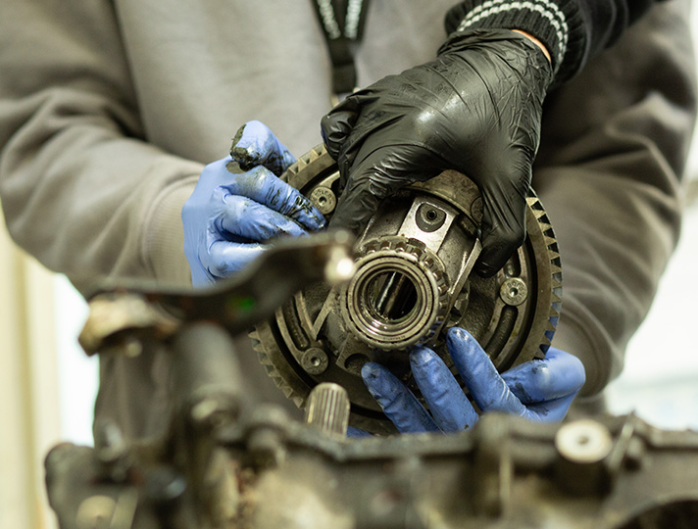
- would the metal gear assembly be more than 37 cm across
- nope
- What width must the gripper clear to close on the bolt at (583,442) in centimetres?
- approximately 2.5 cm
